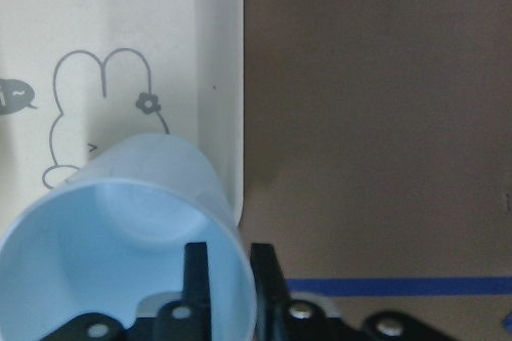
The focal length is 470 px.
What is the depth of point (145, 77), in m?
0.204
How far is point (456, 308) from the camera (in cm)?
23.6
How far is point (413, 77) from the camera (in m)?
0.209
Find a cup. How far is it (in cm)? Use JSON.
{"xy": [96, 246], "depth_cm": 20.3}
